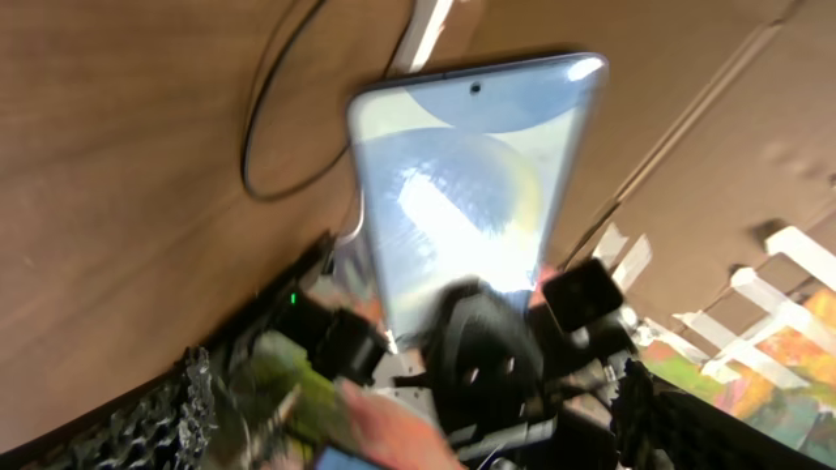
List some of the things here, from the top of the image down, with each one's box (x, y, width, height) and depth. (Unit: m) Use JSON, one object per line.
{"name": "thin black cable", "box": [240, 0, 168, 202], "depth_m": 0.320}
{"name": "white plastic strip", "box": [394, 0, 59, 73], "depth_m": 0.482}
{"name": "white plastic strip", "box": [592, 222, 36, 47], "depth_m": 0.971}
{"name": "white plastic strip", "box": [732, 268, 104, 87], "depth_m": 0.910}
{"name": "white plastic strip", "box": [674, 312, 135, 77], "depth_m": 0.991}

